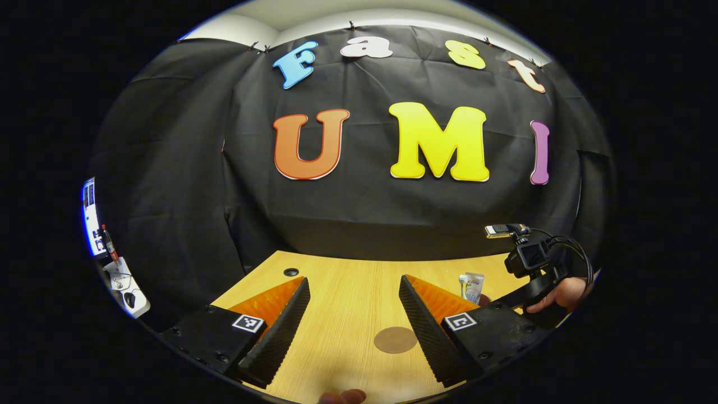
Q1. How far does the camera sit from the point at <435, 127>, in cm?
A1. 48.6 centimetres

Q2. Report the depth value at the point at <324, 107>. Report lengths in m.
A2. 0.526 metres

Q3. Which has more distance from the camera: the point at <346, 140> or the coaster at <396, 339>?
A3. the point at <346, 140>

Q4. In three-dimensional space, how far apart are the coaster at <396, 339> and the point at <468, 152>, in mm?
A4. 624 millimetres

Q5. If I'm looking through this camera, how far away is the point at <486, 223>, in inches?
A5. 20.7 inches

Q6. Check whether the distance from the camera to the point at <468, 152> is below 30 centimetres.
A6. no

